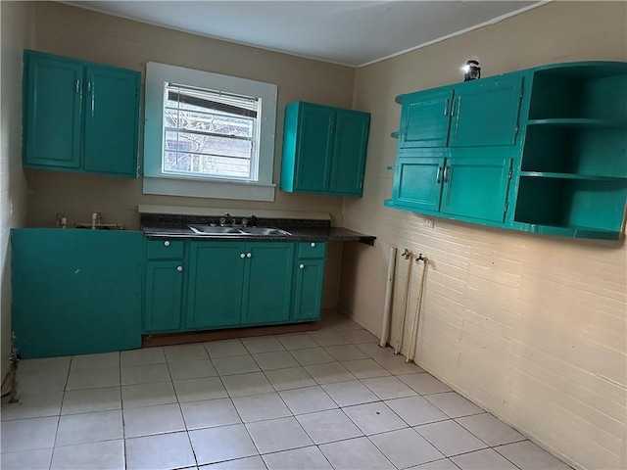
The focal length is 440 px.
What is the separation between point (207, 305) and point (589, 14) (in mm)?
3179

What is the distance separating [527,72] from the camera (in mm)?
2375

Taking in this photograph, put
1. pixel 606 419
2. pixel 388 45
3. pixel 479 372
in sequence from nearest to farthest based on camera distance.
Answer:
1. pixel 606 419
2. pixel 479 372
3. pixel 388 45

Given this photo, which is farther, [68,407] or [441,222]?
[441,222]

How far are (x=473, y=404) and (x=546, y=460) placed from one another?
1.97 ft

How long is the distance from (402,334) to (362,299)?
71 cm

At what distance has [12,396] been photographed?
2.53 m

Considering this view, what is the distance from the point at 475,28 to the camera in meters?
3.09

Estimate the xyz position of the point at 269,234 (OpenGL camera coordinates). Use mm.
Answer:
(-376, 4, -3783)

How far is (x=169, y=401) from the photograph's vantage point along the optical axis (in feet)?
8.79

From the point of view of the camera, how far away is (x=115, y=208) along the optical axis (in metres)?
3.69

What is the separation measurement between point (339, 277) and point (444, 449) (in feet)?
8.21

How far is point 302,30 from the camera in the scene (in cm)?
348

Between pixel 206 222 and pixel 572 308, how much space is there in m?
2.94

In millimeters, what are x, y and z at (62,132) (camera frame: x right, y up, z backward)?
(-1819, 741, -3178)

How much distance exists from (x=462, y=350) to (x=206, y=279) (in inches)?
79.8

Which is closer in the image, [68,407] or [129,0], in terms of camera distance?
[68,407]

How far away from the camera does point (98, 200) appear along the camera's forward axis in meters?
3.62

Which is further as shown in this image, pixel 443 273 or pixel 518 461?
pixel 443 273

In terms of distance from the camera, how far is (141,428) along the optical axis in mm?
2389

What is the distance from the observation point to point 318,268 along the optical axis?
13.0 feet

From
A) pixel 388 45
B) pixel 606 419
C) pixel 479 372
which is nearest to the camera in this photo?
pixel 606 419

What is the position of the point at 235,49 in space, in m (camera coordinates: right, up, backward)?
(-0.70, 1.67, -3.95)
